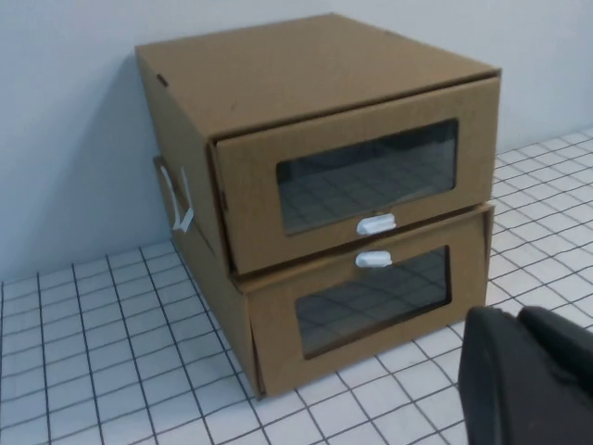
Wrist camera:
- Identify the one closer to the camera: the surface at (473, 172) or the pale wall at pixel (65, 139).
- the surface at (473, 172)
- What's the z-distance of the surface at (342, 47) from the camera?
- 624 mm
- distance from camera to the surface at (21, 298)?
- 792 mm
